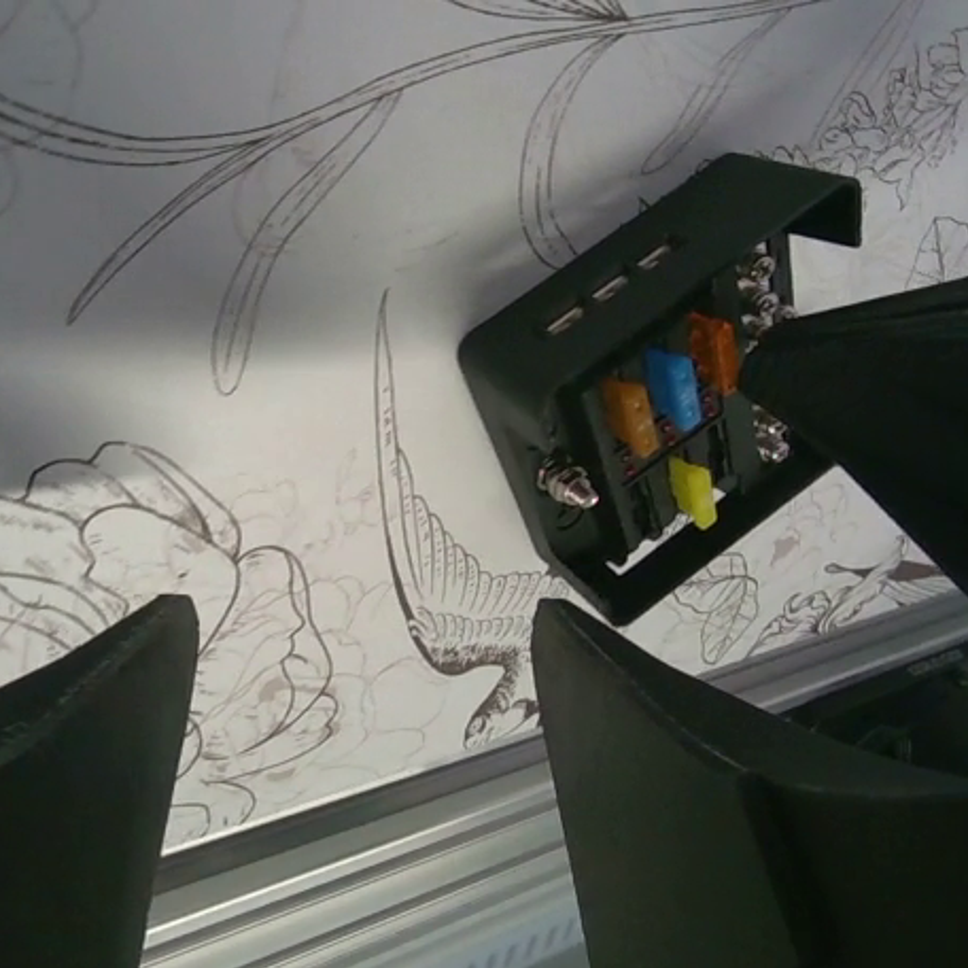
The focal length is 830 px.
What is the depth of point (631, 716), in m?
0.094
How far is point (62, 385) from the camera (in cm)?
15.4
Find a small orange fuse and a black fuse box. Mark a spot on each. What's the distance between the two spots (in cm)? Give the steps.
Small orange fuse: pixel (712, 334), depth: about 18.0 cm
Black fuse box: pixel (640, 465), depth: about 20.0 cm
Gap in the image plane: about 2.9 cm
Depth gap = 20.0 - 18.0 = 2.0 cm
Straight-line distance = sqrt(gap in the image plane^2 + depth gap^2) = sqrt(2.9^2 + 2.0^2) = 3.5 cm
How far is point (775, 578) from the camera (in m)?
0.314
